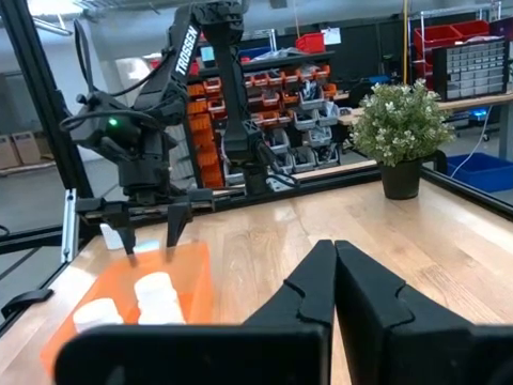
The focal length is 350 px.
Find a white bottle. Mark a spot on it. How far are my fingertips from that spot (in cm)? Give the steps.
Where the fingertips would meet: at (333, 254), depth ~ 10.9 cm
White bottle: at (154, 290), depth ~ 36.3 cm
Forward = object depth - fingertip depth = 36.3 - 10.9 = 25.4 cm
Right of the fingertips ~ -16.4 cm
Down from the fingertips ~ 8.2 cm
Total distance = sqrt(forward**2 + right**2 + down**2) = sqrt(25.4**2 + (-16.4)**2 + 8.2**2) = 31.3 cm
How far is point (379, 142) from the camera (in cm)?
61.8
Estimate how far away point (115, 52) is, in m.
4.749
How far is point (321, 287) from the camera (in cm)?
7.2
